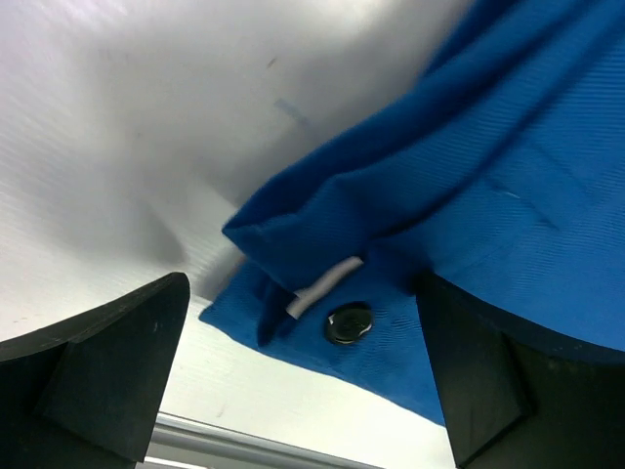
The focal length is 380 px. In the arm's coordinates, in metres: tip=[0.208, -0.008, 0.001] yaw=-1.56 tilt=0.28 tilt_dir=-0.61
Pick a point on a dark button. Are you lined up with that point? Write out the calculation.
Dark button: at (349, 323)
Where the gripper would land: (300, 281)
Error right in the image ≈ 0.016 m
Error up in the image ≈ -0.007 m
Image right, in the arm's axes = (cos(yaw), sin(yaw)) = (cos(-1.56), sin(-1.56)) = (0.011, -1.000)
Image up, in the arm's axes = (-sin(yaw), cos(yaw)) = (1.000, 0.011)
Move = error right × image right + error up × image up = 0.016 × (0.011, -1.000) + (-0.007) × (1.000, 0.011) = (-0.007, -0.016) m
New position = tip + move = (0.208, -0.008) + (-0.007, -0.016) = (0.201, -0.024) m
Length of the move = √((-0.007)² + (-0.016)²) = 0.017 m
Lined up (within 0.02 m)? 0.017 < 0.02, so yes
